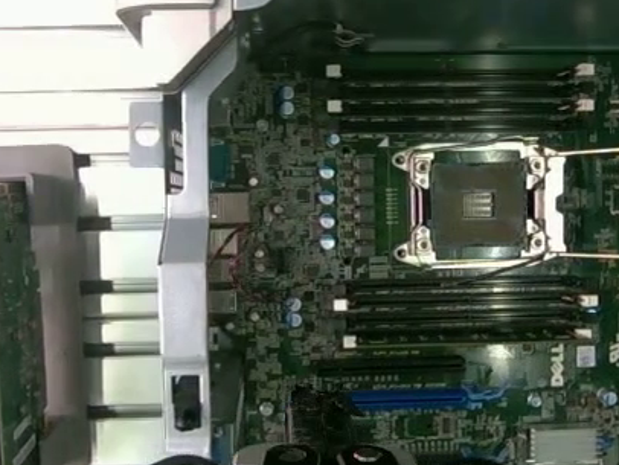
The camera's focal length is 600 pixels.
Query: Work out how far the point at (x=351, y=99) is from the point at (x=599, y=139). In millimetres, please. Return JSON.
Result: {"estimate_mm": 155}
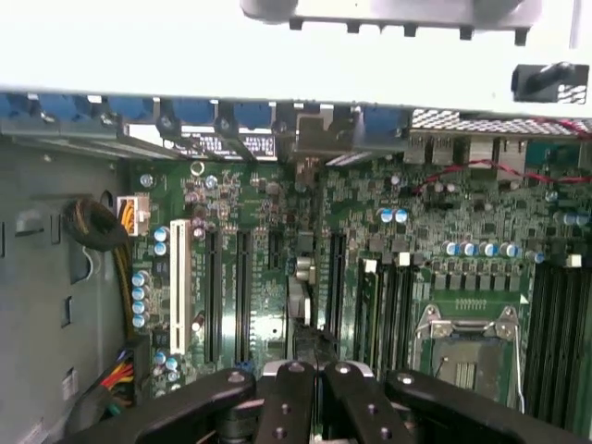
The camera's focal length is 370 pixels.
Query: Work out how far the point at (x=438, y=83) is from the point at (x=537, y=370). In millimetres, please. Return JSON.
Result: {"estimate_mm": 257}
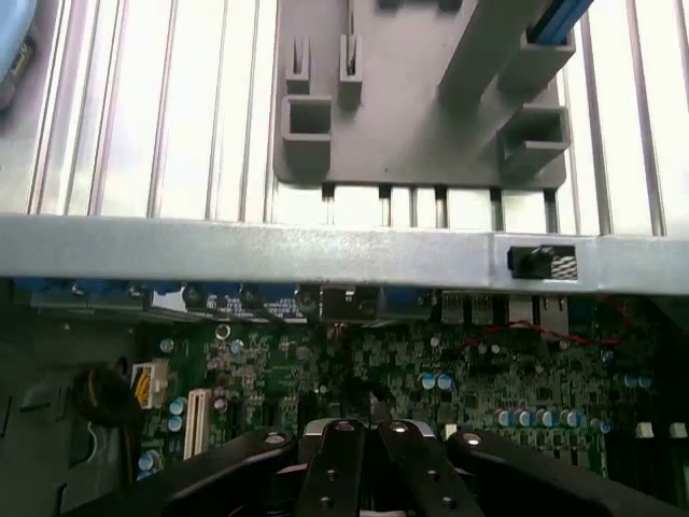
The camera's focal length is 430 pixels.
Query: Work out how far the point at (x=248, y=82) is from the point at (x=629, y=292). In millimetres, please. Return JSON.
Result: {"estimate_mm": 283}
